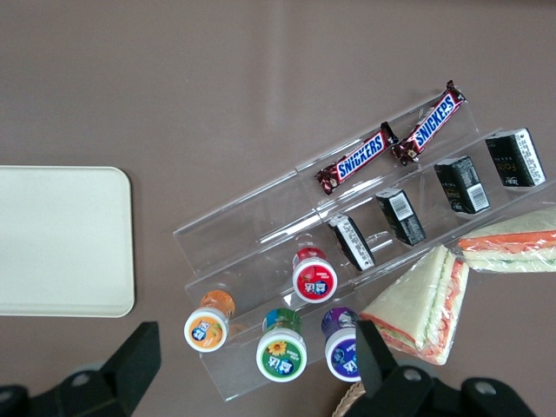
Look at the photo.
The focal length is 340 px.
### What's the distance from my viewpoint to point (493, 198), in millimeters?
462 mm

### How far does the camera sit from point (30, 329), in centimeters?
60.2 cm

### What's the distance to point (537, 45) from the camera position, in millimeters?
534 mm

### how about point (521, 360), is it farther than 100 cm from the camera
no

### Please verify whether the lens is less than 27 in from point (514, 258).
yes

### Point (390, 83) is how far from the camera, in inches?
21.4 in

